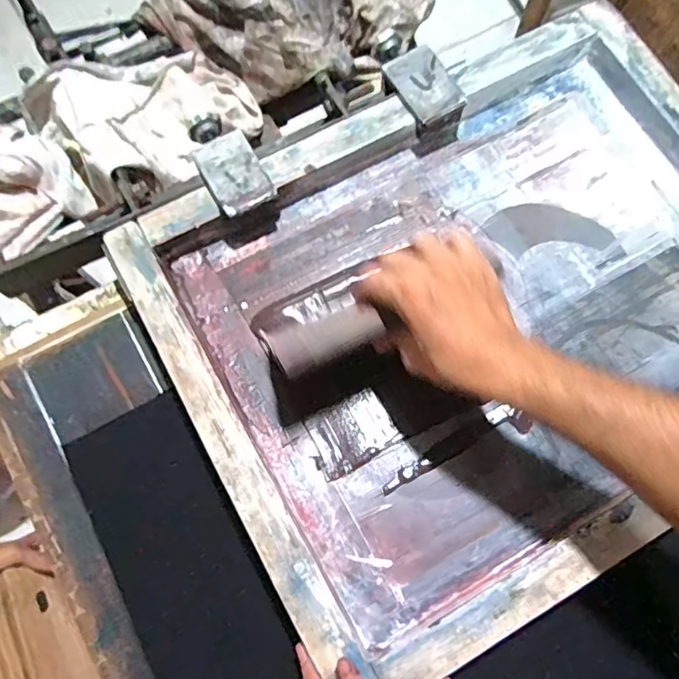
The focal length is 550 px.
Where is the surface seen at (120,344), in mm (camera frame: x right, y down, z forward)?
(-203, 8, 537)

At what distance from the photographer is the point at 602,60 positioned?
22.76 inches

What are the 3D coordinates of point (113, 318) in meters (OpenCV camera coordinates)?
(-0.213, -0.018, 0.546)

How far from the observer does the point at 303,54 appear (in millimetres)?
579

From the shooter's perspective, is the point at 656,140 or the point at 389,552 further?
the point at 656,140

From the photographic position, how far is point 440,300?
0.37 m

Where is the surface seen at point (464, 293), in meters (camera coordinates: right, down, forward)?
(0.087, -0.030, 0.374)

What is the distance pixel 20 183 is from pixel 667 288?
651 millimetres

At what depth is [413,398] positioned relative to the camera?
0.49 metres

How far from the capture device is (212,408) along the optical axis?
1.523 feet

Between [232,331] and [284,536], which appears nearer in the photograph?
[284,536]

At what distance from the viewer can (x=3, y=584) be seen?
0.65 m

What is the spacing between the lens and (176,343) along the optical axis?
0.49 meters

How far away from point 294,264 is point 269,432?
0.17 meters

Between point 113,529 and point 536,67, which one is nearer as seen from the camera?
point 113,529

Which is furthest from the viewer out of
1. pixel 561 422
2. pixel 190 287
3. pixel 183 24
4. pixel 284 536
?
pixel 183 24

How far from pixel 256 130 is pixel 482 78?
24.8cm

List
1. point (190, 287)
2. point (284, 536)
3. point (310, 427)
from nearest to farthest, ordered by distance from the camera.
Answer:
point (284, 536) < point (310, 427) < point (190, 287)

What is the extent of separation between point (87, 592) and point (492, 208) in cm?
51.7

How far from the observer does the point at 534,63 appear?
573 millimetres

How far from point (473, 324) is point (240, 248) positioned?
274mm

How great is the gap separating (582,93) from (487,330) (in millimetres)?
378

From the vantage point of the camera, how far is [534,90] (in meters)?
0.59
